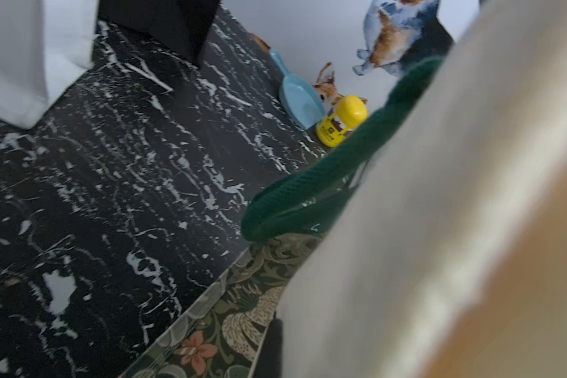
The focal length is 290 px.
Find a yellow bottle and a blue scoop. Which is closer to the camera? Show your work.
Yellow bottle: pixel (347, 113), depth ≈ 65.1 cm
Blue scoop: pixel (298, 95), depth ≈ 72.9 cm
Comparison: 65.1 < 72.9
Answer: yellow bottle
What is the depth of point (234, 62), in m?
0.66
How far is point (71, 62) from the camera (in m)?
0.41
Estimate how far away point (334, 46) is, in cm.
73.9
